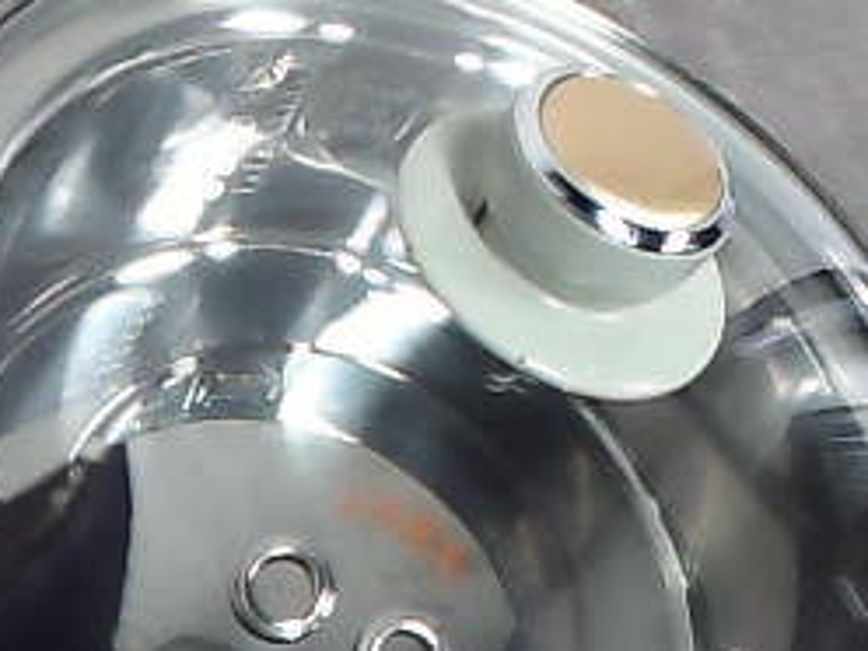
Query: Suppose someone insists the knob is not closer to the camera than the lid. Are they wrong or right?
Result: wrong
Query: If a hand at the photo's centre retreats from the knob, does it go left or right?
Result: left
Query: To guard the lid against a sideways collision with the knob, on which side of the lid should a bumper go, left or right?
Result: right
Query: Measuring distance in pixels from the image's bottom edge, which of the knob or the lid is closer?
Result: the lid
